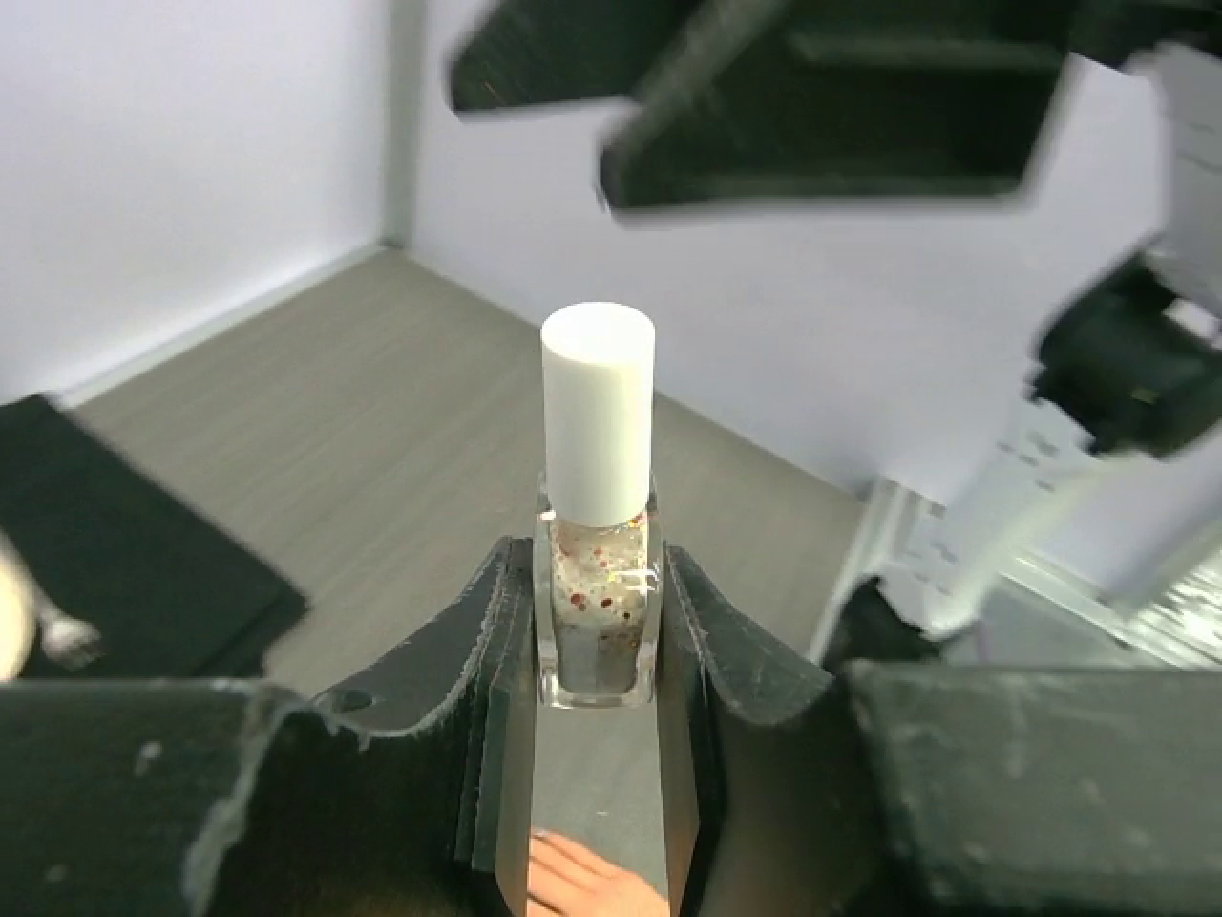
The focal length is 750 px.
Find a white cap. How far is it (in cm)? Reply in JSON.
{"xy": [596, 342], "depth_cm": 9.7}
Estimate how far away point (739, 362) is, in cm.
89.4
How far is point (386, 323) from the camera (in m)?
0.891
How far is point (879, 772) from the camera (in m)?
0.035
